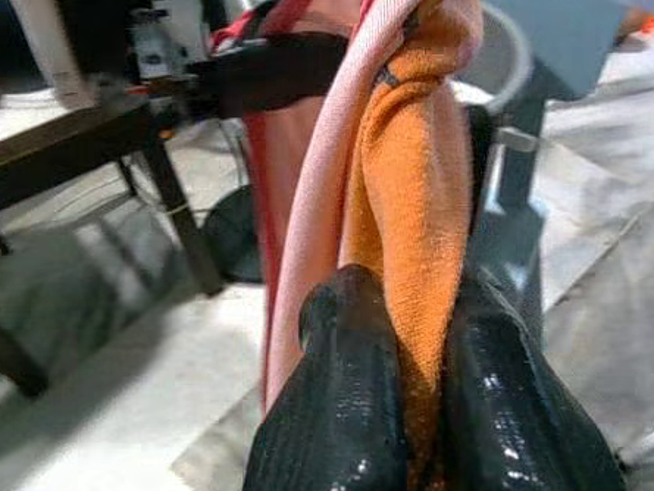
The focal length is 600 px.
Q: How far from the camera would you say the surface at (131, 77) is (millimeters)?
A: The depth is 220 mm.
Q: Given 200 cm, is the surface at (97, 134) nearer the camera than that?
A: yes
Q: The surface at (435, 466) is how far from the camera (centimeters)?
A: About 6.8 cm.
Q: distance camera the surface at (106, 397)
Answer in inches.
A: Depth: 40.5 in.
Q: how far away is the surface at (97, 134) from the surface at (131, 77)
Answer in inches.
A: About 27.7 in apart.
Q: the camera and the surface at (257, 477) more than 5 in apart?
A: no
